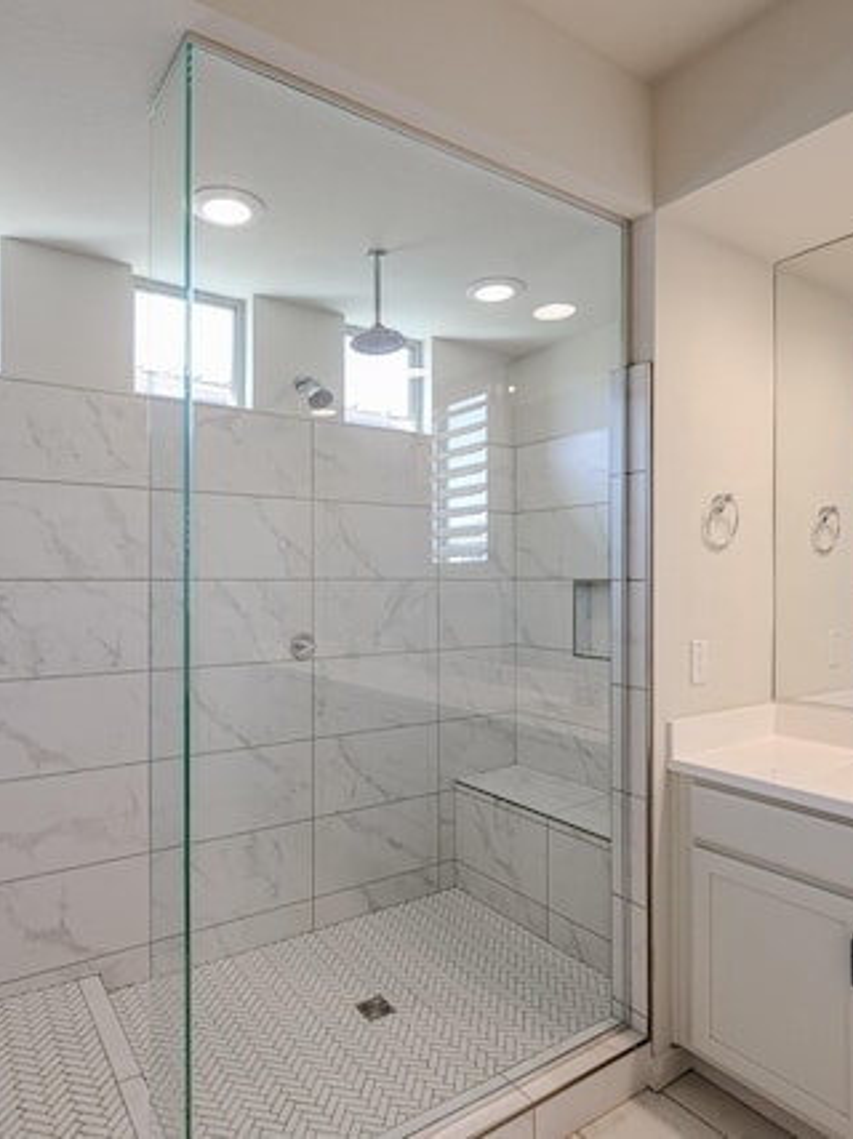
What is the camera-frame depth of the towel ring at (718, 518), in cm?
206.4
